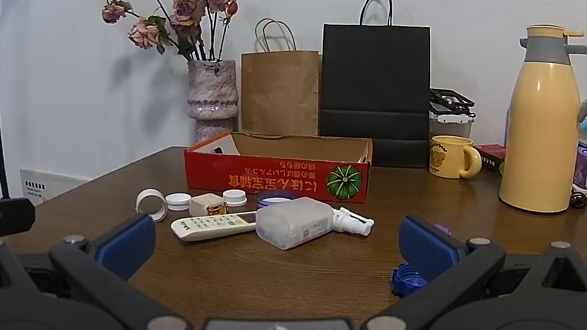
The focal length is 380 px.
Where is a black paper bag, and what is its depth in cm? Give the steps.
Position in the image: (376, 71)
Opposite edges: (321, 75), (429, 77)
Apparent size = sqrt((429 - 321)^2 + (77 - 75)^2) = 108 px
True size: about 25.1 cm
Depth = focal length * true size / apparent size = 380 * 25.1 / 108 = 88.3 cm
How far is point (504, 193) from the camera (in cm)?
56.8
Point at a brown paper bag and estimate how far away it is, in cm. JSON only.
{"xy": [278, 82], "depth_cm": 92.4}
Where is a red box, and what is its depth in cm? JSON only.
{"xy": [312, 166], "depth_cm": 60.8}
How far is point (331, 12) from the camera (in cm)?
93.0
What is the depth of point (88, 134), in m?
1.156
